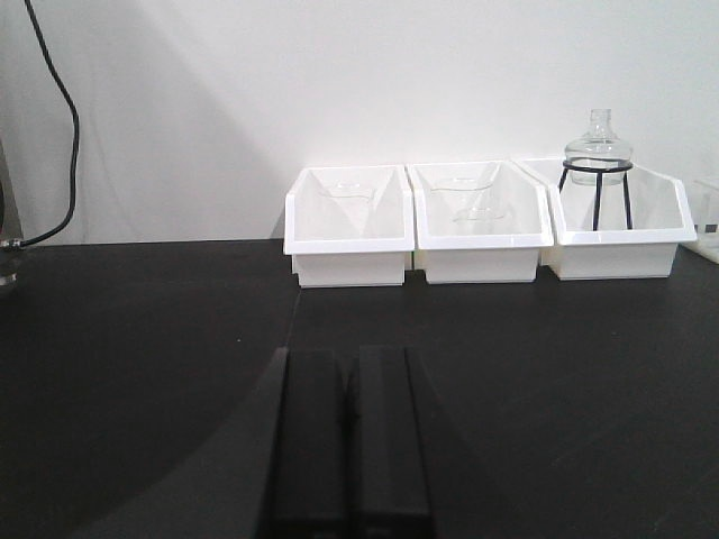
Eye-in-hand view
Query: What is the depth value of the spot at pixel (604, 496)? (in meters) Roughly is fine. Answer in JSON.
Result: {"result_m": 0.34}
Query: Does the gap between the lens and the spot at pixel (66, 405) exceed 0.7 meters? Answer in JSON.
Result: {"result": false}
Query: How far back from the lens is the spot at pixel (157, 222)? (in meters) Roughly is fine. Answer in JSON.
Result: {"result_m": 0.88}
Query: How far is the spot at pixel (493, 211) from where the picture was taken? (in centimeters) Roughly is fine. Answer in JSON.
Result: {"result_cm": 76}
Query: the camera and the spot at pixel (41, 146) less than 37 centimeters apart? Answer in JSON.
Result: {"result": false}
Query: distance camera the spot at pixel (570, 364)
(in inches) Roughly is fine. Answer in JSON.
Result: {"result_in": 19}
